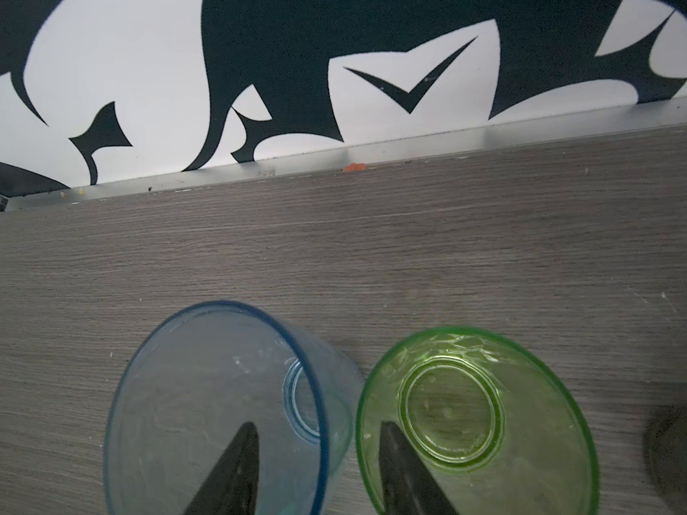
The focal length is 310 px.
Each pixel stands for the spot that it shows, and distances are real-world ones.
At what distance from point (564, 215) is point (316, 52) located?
0.200 metres

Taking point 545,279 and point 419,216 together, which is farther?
point 419,216

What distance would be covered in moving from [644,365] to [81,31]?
408 millimetres

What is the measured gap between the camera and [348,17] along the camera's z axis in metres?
0.196

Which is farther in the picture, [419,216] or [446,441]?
[419,216]

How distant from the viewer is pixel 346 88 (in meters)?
0.243

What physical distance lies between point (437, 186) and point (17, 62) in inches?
13.38

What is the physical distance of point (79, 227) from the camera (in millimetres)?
341

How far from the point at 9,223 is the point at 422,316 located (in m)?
0.517

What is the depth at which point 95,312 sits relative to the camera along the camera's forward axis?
0.302 meters

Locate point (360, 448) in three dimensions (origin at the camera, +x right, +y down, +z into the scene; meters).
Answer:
(0.007, 0.073, 0.129)

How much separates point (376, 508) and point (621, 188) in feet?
0.780

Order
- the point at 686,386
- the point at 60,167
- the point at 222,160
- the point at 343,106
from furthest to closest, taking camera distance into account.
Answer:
1. the point at 60,167
2. the point at 222,160
3. the point at 343,106
4. the point at 686,386

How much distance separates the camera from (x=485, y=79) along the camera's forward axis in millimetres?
234

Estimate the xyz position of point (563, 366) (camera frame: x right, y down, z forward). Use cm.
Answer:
(13.3, 6.2, 20.1)

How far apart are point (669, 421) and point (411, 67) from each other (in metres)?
0.248

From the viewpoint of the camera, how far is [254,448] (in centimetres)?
8.4

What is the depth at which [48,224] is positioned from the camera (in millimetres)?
355

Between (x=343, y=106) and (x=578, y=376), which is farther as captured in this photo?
(x=343, y=106)

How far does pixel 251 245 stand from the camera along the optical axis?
0.912 feet

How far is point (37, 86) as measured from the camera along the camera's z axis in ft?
0.805

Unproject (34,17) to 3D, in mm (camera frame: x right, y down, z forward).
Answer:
(-208, -152, 195)

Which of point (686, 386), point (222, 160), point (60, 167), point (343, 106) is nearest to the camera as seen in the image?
point (686, 386)
